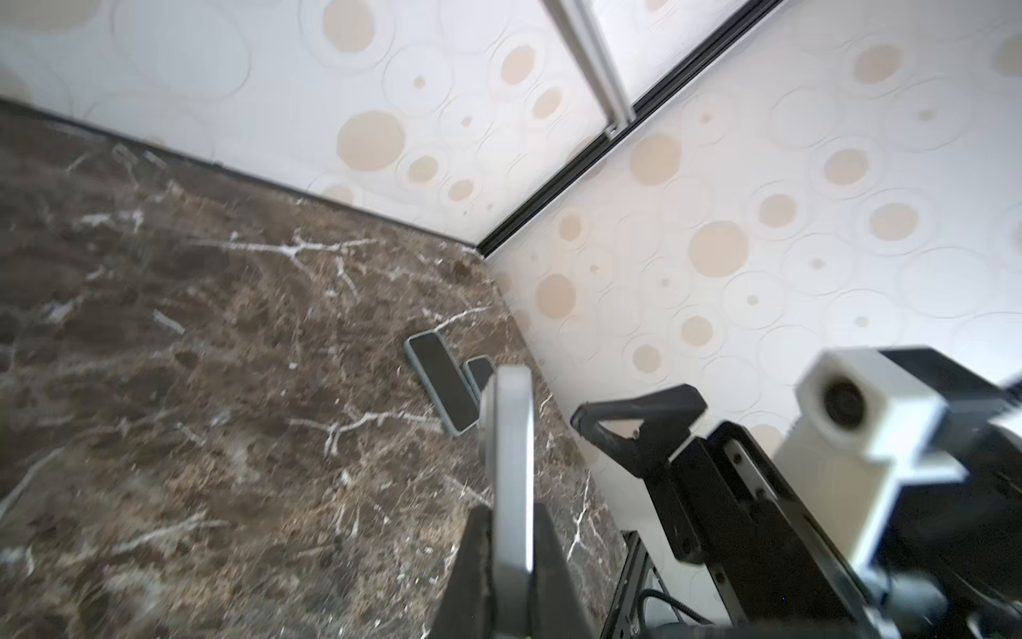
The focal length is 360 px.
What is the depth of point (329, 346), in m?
0.420
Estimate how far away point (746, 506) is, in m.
0.186
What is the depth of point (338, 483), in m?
0.351
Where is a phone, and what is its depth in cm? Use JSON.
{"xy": [448, 391], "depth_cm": 53.1}
